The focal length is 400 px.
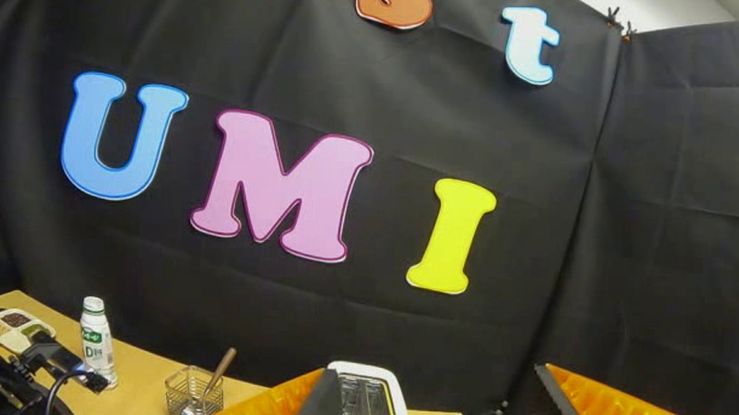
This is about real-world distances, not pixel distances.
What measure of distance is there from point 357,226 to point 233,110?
442 millimetres

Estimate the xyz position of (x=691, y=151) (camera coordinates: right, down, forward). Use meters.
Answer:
(0.832, -0.166, 0.759)

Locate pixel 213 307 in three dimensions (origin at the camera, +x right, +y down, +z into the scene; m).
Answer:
(-0.391, 0.277, 0.885)

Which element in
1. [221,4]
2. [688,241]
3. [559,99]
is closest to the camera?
[688,241]

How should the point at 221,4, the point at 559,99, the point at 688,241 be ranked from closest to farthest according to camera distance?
1. the point at 688,241
2. the point at 221,4
3. the point at 559,99

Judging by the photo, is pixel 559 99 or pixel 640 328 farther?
pixel 559 99

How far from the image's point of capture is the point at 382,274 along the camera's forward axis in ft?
3.118

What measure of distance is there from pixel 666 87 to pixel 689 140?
239mm

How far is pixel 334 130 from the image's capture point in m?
0.931

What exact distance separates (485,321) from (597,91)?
895mm

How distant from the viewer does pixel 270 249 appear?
908 millimetres

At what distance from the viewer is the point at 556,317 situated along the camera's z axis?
0.964 meters

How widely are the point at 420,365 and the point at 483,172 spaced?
2.020ft

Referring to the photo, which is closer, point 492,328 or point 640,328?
point 640,328

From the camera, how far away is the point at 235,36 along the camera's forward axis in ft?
2.846

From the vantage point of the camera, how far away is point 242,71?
88.0cm

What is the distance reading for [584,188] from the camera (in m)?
1.043

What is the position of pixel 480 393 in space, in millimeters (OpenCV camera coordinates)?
(303, 630, 1001)

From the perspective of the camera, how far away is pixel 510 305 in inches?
39.53

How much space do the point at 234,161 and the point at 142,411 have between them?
2.133ft

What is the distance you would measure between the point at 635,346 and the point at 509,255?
1.452ft

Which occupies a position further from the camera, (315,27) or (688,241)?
(315,27)

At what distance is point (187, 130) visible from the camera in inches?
33.64
